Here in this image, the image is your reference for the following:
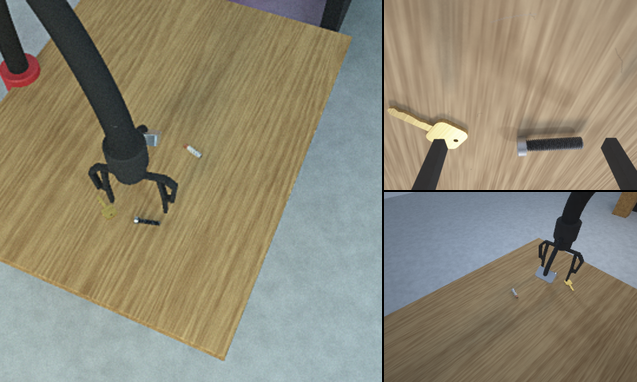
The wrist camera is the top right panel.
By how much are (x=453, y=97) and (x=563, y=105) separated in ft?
0.249

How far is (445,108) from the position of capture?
12.6 cm

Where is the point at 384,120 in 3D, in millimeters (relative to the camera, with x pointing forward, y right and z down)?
(132, -93, 19)

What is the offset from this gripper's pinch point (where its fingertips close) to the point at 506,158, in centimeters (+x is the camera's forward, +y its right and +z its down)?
(5.1, -1.2, 2.7)

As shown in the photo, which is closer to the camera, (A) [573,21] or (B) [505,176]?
(A) [573,21]

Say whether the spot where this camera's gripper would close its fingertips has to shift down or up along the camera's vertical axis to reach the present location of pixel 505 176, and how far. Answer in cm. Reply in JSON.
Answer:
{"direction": "down", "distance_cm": 5.2}

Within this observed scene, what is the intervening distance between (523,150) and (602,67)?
3.08 inches

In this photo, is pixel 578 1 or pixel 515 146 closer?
pixel 578 1

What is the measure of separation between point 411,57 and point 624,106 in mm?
143

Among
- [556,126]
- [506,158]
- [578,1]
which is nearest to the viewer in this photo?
[578,1]

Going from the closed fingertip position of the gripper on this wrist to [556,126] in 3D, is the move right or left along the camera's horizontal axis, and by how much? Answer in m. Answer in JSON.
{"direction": "right", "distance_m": 0.026}

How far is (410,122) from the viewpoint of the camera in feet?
0.424

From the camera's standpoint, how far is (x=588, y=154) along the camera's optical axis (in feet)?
0.541

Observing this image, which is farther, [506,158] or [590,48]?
[506,158]

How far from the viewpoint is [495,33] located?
0.309ft

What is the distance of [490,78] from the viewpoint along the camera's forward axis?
0.111 meters

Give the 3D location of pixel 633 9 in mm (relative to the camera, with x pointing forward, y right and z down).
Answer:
(88, 60, -42)

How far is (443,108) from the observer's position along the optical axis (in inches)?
4.96

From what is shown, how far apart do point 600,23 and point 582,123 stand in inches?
2.97

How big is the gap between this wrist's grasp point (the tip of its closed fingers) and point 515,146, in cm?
4.3

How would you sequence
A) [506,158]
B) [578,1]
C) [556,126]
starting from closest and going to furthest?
[578,1] → [556,126] → [506,158]

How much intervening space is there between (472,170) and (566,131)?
0.329 feet

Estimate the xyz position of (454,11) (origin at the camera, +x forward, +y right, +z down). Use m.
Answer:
(0.087, -0.027, -0.041)

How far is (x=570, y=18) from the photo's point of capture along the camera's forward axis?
0.090 meters

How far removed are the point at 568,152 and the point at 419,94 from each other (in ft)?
0.430

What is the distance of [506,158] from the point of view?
166 mm

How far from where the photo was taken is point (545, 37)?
0.096 meters
